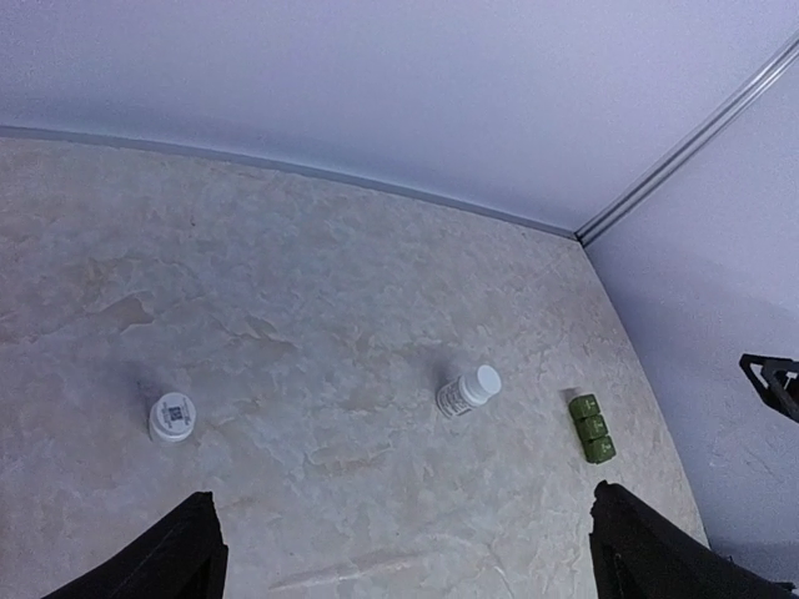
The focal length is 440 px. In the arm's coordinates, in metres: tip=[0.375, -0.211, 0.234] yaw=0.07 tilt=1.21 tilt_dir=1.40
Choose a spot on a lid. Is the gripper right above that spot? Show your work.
Lid: at (172, 414)
Where the gripper would land: (225, 562)
Error right in the image ≈ -0.054 m
Error up in the image ≈ 0.077 m
Image right, in the arm's axes = (cos(yaw), sin(yaw)) = (cos(0.07), sin(0.07)) = (0.998, 0.070)
Image up, in the arm's axes = (-sin(yaw), cos(yaw)) = (-0.070, 0.998)
Move = error right × image right + error up × image up = -0.054 × (0.998, 0.070) + 0.077 × (-0.070, 0.998) = (-0.059, 0.073) m
New position = tip + move = (0.375, -0.211) + (-0.059, 0.073) = (0.316, -0.138) m
Length of the move = √((-0.059)² + 0.073²) = 0.094 m
Lined up (within 0.02 m)? 0.094 ≥ 0.02, so no
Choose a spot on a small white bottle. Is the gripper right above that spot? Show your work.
Small white bottle: at (476, 387)
Where the gripper would land: (225, 562)
Error right in the image ≈ 0.182 m
Error up in the image ≈ 0.161 m
Image right, in the arm's axes = (cos(yaw), sin(yaw)) = (cos(0.07), sin(0.07)) = (0.998, 0.070)
Image up, in the arm's axes = (-sin(yaw), cos(yaw)) = (-0.070, 0.998)
Move = error right × image right + error up × image up = 0.182 × (0.998, 0.070) + 0.161 × (-0.070, 0.998) = (0.170, 0.173) m
New position = tip + move = (0.375, -0.211) + (0.170, 0.173) = (0.545, -0.038) m
Length of the move = √(0.170² + 0.173²) = 0.243 m
Lined up (within 0.02 m)? 0.243 ≥ 0.02, so no
